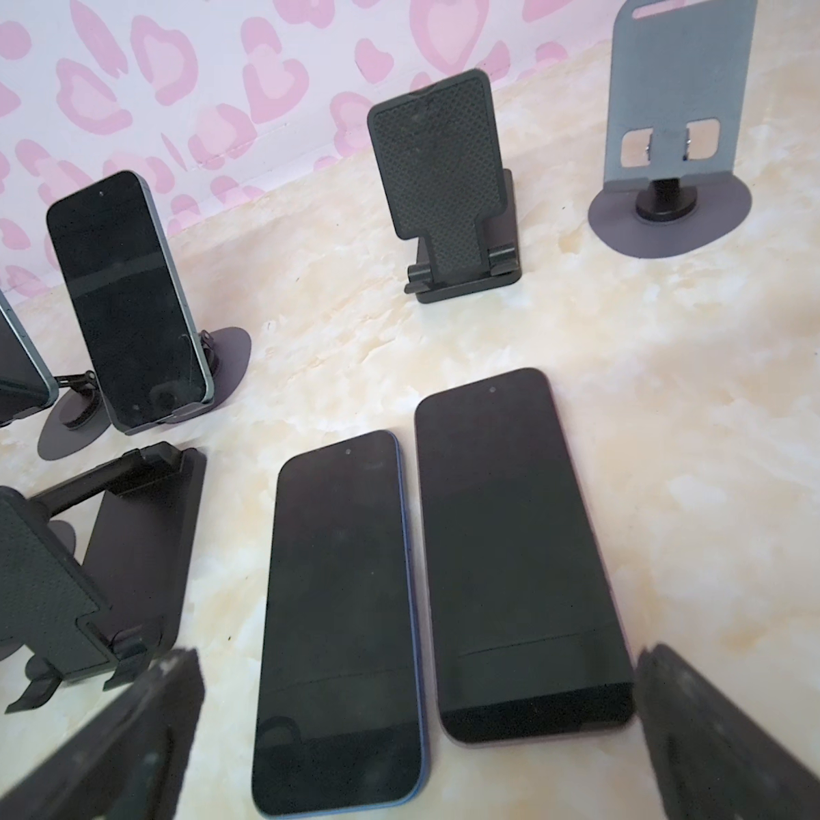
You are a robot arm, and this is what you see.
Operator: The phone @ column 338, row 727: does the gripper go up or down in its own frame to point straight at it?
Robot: Down.
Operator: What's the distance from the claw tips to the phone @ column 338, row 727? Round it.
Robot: 0.11 meters.
